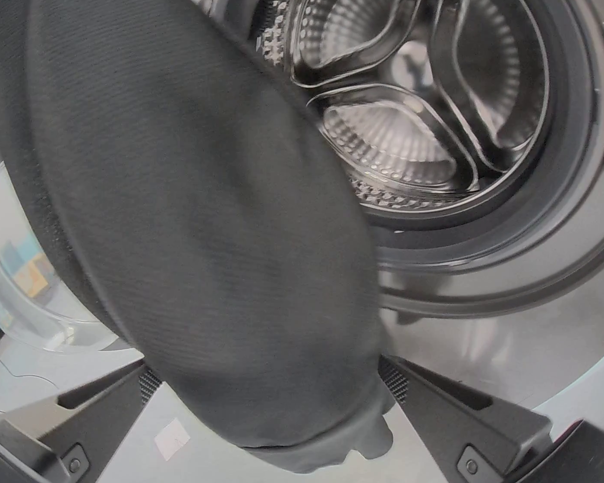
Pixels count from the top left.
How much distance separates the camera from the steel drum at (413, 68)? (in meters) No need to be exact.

approximately 0.30 meters

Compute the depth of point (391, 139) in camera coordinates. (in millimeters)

approximately 428 millimeters

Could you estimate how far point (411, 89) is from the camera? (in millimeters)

approximately 332 millimeters

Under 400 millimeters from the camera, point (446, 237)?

yes

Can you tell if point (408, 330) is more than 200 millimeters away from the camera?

yes

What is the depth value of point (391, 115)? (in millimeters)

approximately 395 millimeters

